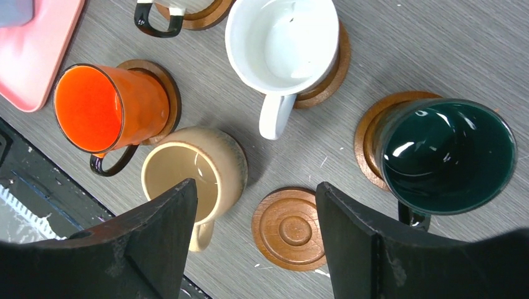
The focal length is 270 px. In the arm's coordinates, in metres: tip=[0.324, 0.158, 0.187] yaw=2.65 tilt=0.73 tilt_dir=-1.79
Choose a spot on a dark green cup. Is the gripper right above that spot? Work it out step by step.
Dark green cup: at (445, 149)
Where the gripper would land: (292, 143)
Offset right in the picture ≈ 0.156 m
Offset up in the picture ≈ 0.002 m
Picture right, in the arm's axes = (cos(yaw), sin(yaw)) = (cos(2.65), sin(2.65)) = (-0.882, 0.472)
Picture up, in the arm's axes = (-sin(yaw), cos(yaw)) = (-0.472, -0.882)
Move = offset right × picture right + offset up × picture up = 0.156 × (-0.882, 0.472) + 0.002 × (-0.472, -0.882) = (-0.139, 0.072) m
New position = tip + move = (0.324, 0.158) + (-0.139, 0.072) = (0.185, 0.230) m
Length of the move = √((-0.139)² + 0.072²) = 0.157 m
Lined up (within 0.02 m)? 0.157 ≥ 0.02, so no
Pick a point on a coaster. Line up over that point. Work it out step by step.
Coaster: at (285, 224)
Where the gripper would land: (292, 143)
Offset right in the picture ≈ -0.006 m
Offset up in the picture ≈ -0.102 m
Picture right, in the arm's axes = (cos(yaw), sin(yaw)) = (cos(2.65), sin(2.65)) = (-0.882, 0.472)
Picture up, in the arm's axes = (-sin(yaw), cos(yaw)) = (-0.472, -0.882)
Move = offset right × picture right + offset up × picture up = -0.006 × (-0.882, 0.472) + (-0.102) × (-0.472, -0.882) = (0.053, 0.087) m
New position = tip + move = (0.324, 0.158) + (0.053, 0.087) = (0.377, 0.245) m
Length of the move = √(0.053² + 0.087²) = 0.102 m
Lined up before the move (within 0.02 m)? 0.102 ≥ 0.02, so no
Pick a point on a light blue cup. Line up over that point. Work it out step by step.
Light blue cup: at (14, 17)
Where the gripper would land: (292, 143)
Offset right in the picture ≈ -0.369 m
Offset up in the picture ≈ 0.159 m
Picture right, in the arm's axes = (cos(yaw), sin(yaw)) = (cos(2.65), sin(2.65)) = (-0.882, 0.472)
Picture up, in the arm's axes = (-sin(yaw), cos(yaw)) = (-0.472, -0.882)
Move = offset right × picture right + offset up × picture up = -0.369 × (-0.882, 0.472) + 0.159 × (-0.472, -0.882) = (0.250, -0.314) m
New position = tip + move = (0.324, 0.158) + (0.250, -0.314) = (0.574, -0.156) m
Length of the move = √(0.250² + (-0.314)²) = 0.401 m
Lined up before the move (within 0.02 m)? 0.401 ≥ 0.02, so no
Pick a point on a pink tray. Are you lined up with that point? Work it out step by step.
Pink tray: at (33, 43)
Where the gripper would land: (292, 143)
Offset right in the picture ≈ -0.367 m
Offset up in the picture ≈ 0.130 m
Picture right, in the arm's axes = (cos(yaw), sin(yaw)) = (cos(2.65), sin(2.65)) = (-0.882, 0.472)
Picture up, in the arm's axes = (-sin(yaw), cos(yaw)) = (-0.472, -0.882)
Move = offset right × picture right + offset up × picture up = -0.367 × (-0.882, 0.472) + 0.130 × (-0.472, -0.882) = (0.262, -0.288) m
New position = tip + move = (0.324, 0.158) + (0.262, -0.288) = (0.586, -0.130) m
Length of the move = √(0.262² + (-0.288)²) = 0.389 m
Lined up (within 0.02 m)? 0.389 ≥ 0.02, so no
